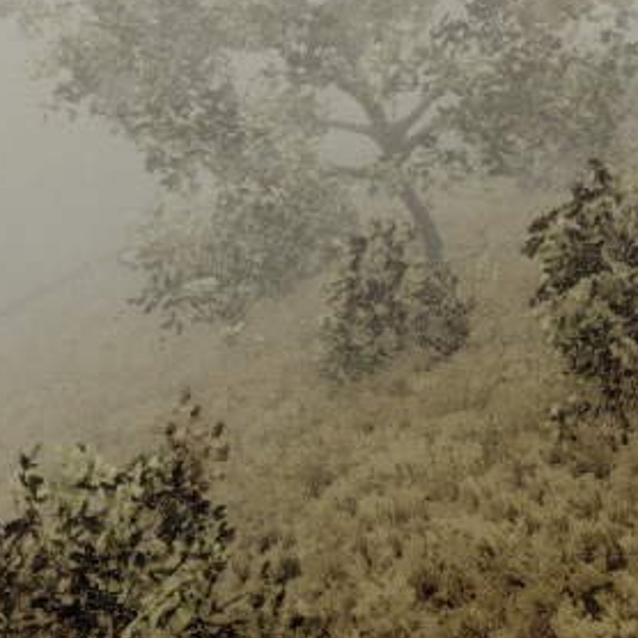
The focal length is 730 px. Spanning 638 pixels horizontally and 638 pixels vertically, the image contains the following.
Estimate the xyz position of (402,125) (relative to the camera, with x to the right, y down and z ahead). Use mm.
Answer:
(2118, -4822, 17685)

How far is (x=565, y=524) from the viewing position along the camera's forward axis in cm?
780

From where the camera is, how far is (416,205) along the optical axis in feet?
60.6

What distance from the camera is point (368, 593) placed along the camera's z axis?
24.7 ft

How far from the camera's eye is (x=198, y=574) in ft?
20.5

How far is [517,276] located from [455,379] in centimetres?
398

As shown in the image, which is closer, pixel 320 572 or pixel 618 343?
pixel 618 343

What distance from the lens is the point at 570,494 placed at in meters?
7.96

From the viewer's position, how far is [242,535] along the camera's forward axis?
10.3 metres

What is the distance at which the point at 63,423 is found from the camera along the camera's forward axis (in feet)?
62.5

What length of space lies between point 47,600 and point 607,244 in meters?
6.09

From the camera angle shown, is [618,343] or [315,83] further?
[315,83]

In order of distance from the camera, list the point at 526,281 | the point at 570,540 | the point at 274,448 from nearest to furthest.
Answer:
the point at 570,540 < the point at 274,448 < the point at 526,281

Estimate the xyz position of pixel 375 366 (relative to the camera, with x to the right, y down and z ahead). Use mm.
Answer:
(1121, 805, 13650)

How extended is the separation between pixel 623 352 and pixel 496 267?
25.5 feet

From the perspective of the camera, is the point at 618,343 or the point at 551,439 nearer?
the point at 618,343

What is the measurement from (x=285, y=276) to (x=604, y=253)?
13.8 m

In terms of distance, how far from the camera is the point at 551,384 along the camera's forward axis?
10.7 m

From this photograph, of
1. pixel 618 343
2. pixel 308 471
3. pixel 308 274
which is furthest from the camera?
pixel 308 274

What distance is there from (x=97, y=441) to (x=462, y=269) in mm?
8666
